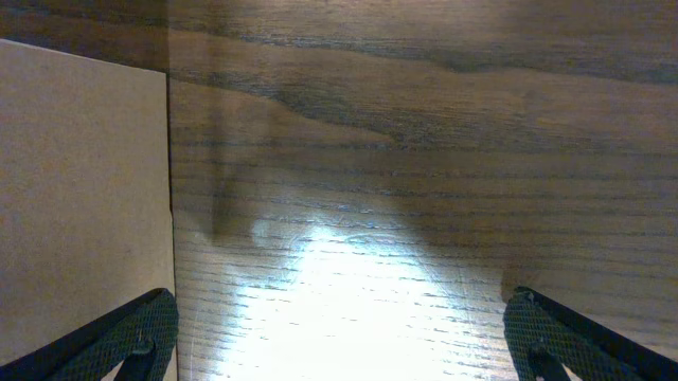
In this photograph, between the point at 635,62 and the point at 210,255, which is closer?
the point at 635,62

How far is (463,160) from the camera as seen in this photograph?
3.77 inches

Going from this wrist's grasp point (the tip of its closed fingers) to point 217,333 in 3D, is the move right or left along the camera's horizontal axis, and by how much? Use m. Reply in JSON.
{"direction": "left", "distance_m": 0.042}

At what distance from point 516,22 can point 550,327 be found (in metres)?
0.074

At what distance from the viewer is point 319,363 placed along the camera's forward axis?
0.116 m

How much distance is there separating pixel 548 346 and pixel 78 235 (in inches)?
4.18

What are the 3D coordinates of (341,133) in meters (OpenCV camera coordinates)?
(0.002, -0.016, 0.101)

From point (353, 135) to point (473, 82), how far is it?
35mm

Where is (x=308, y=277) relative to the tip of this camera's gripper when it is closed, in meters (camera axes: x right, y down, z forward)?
(-0.009, -0.006, 0.016)

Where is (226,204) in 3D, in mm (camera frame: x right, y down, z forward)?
(-36, 5, 111)

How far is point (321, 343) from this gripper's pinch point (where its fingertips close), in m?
0.026

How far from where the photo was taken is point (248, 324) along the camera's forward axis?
11.8 cm

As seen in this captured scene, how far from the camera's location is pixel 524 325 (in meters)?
0.081

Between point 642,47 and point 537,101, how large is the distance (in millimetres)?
26

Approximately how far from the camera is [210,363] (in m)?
0.124

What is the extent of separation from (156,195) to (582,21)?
12.7 centimetres

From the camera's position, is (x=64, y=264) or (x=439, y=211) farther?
(x=439, y=211)

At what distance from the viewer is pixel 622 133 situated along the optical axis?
0.088 m

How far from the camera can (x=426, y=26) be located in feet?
0.299

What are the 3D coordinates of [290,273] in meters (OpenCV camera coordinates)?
(-0.015, 0.027, 0.112)

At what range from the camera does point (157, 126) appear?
10.5 centimetres

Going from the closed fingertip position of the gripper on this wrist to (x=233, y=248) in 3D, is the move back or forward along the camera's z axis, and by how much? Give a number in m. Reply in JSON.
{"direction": "forward", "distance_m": 0.019}

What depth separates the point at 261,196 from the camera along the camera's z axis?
0.109 m
